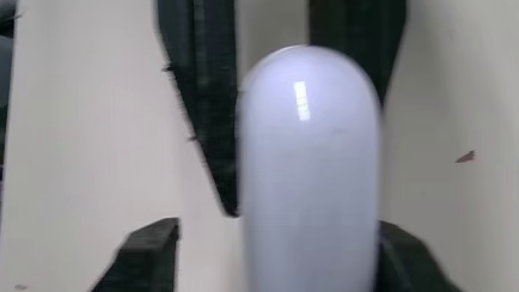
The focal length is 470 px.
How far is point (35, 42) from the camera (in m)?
0.19
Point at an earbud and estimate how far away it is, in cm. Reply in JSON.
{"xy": [309, 107], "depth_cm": 6.5}
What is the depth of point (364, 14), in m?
0.09
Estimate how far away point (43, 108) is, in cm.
18.2
